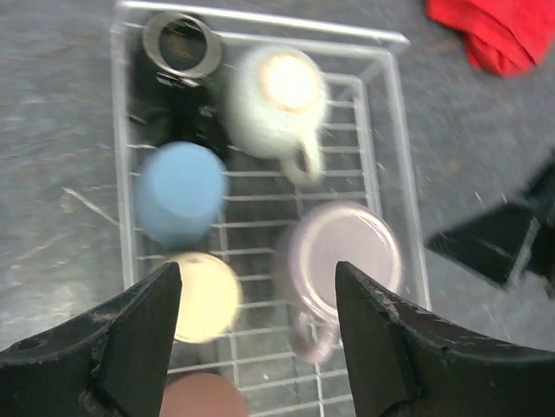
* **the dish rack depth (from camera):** 41.1 centimeters
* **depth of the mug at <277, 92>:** 30.5 centimeters
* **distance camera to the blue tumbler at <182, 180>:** 25.4 centimeters
